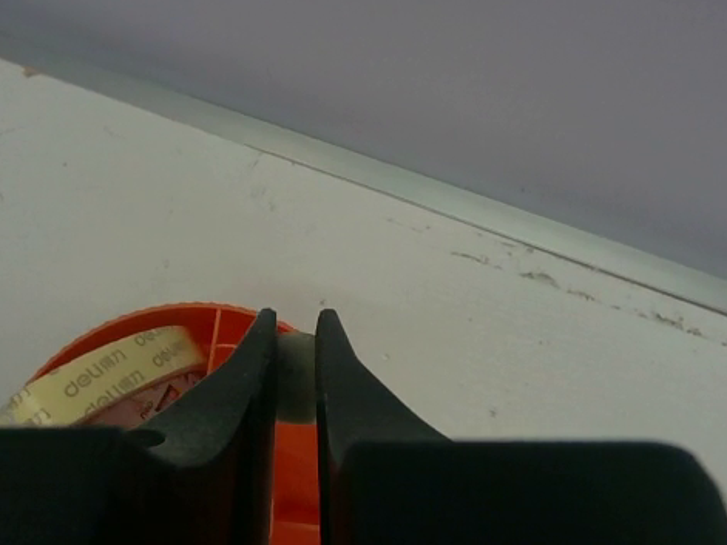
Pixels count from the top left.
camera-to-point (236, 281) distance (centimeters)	32.6
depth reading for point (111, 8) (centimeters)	31.8
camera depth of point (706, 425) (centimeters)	32.7
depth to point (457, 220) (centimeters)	35.4
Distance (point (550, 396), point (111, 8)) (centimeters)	31.7
